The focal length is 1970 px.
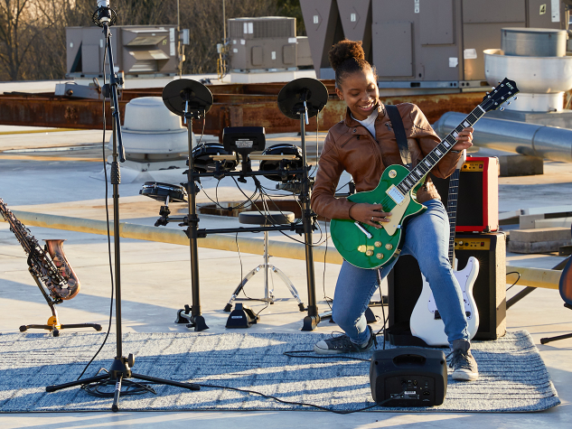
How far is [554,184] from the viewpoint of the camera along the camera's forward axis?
27.7 meters

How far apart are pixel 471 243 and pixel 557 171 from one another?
1829 cm

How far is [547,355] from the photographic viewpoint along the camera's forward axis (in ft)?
39.9

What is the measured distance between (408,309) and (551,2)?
2414 centimetres

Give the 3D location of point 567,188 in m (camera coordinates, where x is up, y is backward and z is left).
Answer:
(0.36, -26.72, -3.82)

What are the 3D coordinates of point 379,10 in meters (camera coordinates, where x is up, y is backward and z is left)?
(4.10, -39.47, -1.89)

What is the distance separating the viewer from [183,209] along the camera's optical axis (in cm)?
2477

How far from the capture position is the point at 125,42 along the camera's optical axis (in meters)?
57.9

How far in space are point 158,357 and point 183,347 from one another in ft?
1.73

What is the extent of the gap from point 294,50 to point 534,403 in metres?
55.0

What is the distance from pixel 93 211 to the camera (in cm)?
2445

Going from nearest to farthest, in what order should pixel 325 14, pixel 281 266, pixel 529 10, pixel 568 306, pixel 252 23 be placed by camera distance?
1. pixel 568 306
2. pixel 281 266
3. pixel 529 10
4. pixel 325 14
5. pixel 252 23

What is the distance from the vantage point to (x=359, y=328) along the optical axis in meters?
12.3

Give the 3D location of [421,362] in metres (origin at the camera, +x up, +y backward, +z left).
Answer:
(-0.77, -10.29, -0.71)

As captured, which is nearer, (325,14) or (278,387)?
(278,387)

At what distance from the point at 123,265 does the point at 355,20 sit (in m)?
23.2

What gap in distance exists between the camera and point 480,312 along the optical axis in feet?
42.0

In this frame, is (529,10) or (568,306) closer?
(568,306)

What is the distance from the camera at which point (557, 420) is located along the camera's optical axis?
31.7 feet

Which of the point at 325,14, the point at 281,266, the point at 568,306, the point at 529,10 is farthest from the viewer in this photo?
the point at 325,14

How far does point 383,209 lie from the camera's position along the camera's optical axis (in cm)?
1128

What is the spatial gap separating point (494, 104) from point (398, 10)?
27.8m

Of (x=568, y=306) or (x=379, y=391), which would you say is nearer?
(x=379, y=391)
